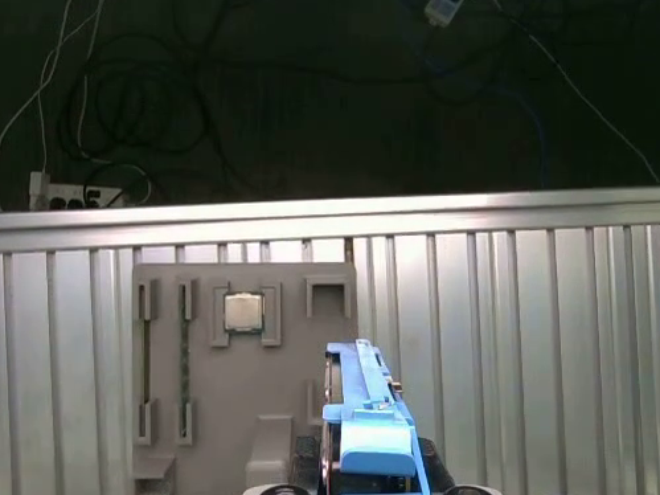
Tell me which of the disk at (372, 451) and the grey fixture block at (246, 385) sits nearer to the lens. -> The disk, by the look of it.
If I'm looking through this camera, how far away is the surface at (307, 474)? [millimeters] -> I'd estimate 127 millimeters.
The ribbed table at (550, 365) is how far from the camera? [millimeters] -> 506 millimeters or so.
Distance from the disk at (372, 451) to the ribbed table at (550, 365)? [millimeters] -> Roughly 441 millimeters.
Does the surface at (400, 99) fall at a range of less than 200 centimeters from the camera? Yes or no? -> yes
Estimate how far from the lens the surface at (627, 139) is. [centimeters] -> Roughly 136.1 centimeters.
